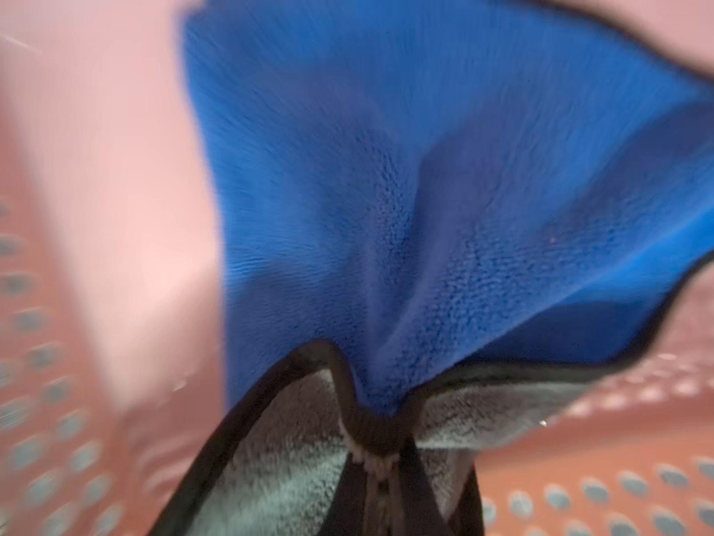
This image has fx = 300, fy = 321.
Q1. Checking: how far is point (151,203) from my camera right now? A rough figure will do. Answer in a sentence.
A1. Point (151,203) has a depth from the camera of 135mm.

Q2. Tell me how far into the scene point (116,259) sits, measured from the camera. A rough figure will do. Answer in a sentence.
A2. From where the picture was taken, point (116,259) is about 143mm away.

Q3. Need to know if point (99,467) is further from the camera than point (288,463). Reply YES or NO.
A3. YES

Q4. Of point (42,383) and point (357,78), which lies nearer to the camera? Answer in a sentence.
A4. Of point (42,383) and point (357,78), the lower depth value goes to point (357,78).

Q5. I'd like the distance from the camera to point (41,146). A rough figure will do. Answer in a sentence.
A5. The camera's distance to point (41,146) comes out to 138mm.

Q6. Quick check: how far is point (42,383) from point (41,146)? A rough figure will do. Answer in a sentence.
A6. As the crow flies, point (42,383) to point (41,146) is 95mm.

